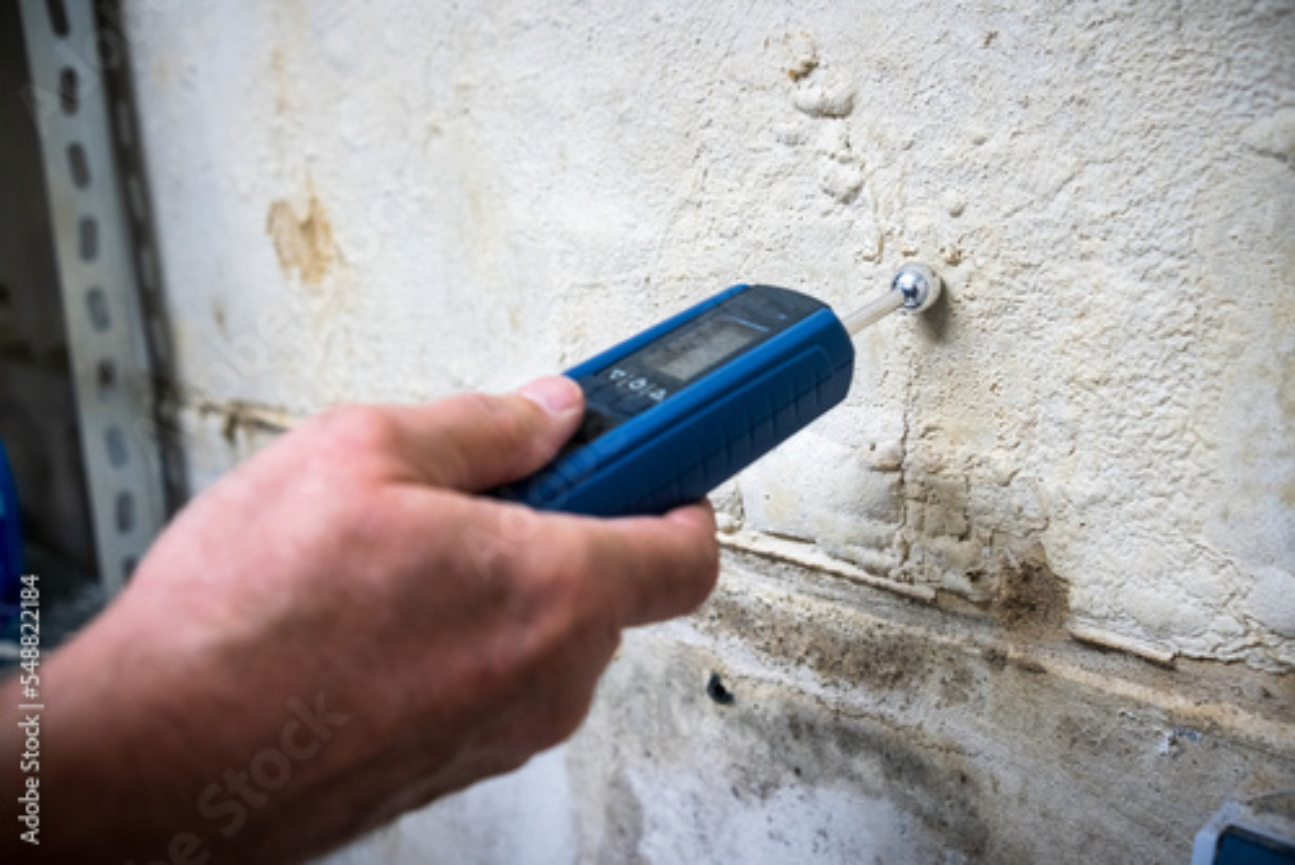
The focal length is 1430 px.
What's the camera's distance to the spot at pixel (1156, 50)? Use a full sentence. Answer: In this image, the depth of the spot at pixel (1156, 50) is roughly 472 millimeters.
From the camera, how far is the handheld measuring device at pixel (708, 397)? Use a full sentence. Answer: The photo places the handheld measuring device at pixel (708, 397) at a depth of 480 millimeters.
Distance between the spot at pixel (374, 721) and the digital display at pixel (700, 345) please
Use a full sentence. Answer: The vector from the spot at pixel (374, 721) to the digital display at pixel (700, 345) has a length of 172 millimeters.
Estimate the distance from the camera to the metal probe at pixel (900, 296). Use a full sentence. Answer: By my estimate, the metal probe at pixel (900, 296) is 542 millimeters from the camera.
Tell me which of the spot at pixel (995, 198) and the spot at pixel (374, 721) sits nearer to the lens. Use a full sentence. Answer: Between the spot at pixel (995, 198) and the spot at pixel (374, 721), the one closer to the camera is the spot at pixel (374, 721).
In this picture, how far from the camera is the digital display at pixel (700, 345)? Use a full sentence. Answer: In camera coordinates, the digital display at pixel (700, 345) has a depth of 502 millimeters.
